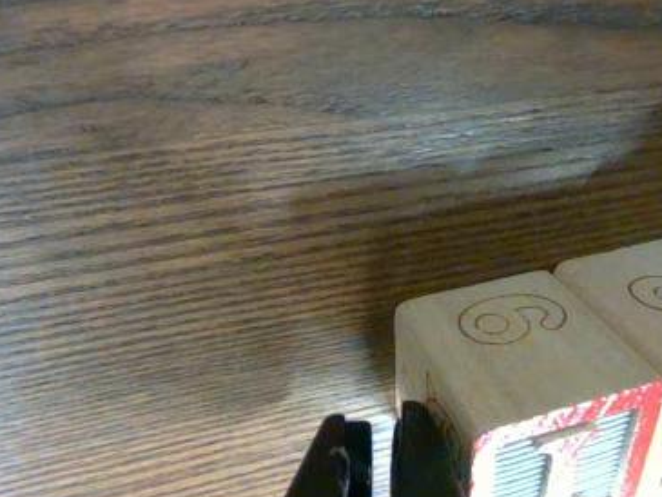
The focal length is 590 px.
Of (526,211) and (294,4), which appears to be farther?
(526,211)

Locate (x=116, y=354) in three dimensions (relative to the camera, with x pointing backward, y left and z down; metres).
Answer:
(-0.091, 0.032, 0.016)

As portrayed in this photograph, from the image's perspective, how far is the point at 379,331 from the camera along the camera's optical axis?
0.335 ft

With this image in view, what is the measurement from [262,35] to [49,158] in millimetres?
31

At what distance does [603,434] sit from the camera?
8.1cm

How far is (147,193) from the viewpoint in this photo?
8.0cm

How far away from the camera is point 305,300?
0.095 meters

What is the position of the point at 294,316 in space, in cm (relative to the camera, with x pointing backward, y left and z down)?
(-9.6, 0.6, 1.1)

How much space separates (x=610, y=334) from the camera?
8.7 centimetres

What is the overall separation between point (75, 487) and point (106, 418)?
16mm

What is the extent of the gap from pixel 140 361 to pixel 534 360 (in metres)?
0.059

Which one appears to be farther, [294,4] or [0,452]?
[0,452]

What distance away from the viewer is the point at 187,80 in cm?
7.5

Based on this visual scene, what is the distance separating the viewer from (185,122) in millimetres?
77

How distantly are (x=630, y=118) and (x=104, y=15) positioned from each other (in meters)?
0.080

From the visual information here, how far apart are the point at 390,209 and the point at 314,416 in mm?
42

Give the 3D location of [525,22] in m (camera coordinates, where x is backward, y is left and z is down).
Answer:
(-0.081, -0.028, -0.032)

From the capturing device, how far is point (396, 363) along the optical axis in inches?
4.20

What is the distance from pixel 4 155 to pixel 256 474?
71 millimetres

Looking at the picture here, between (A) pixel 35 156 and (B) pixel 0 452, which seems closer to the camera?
(A) pixel 35 156

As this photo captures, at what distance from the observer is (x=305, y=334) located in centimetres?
9.8
